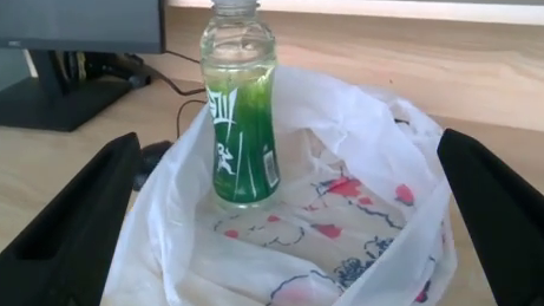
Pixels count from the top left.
1. Which is nearer to the camera, would you say: the spot at <225, 298> or the spot at <541, 161>?
the spot at <225, 298>
2. Between the bottle seen at <241, 101> and the bag seen at <360, 254>, how far is it, in centimetres?
17.0 cm
3. From where the camera stands, is the spot at <533, 21> or the bottle seen at <241, 101> closer?
the bottle seen at <241, 101>
